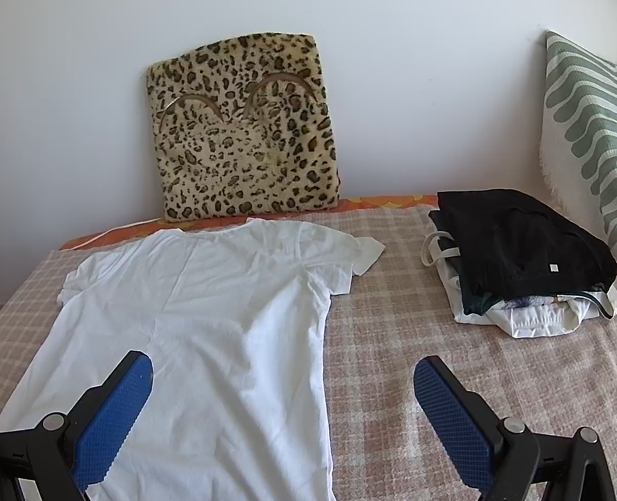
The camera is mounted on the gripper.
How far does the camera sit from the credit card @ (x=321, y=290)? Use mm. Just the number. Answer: not in view
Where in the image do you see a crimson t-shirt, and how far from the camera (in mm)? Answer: not in the image
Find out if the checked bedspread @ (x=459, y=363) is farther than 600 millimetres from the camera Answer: no
